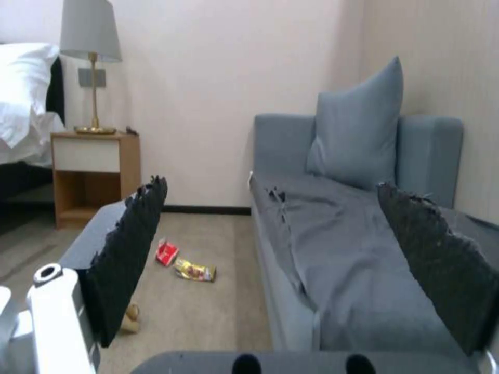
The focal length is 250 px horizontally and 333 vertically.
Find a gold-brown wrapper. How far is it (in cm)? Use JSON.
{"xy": [187, 270], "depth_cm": 117.8}
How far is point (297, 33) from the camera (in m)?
1.821
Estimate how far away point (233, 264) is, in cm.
130.6
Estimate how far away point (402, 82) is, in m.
1.162
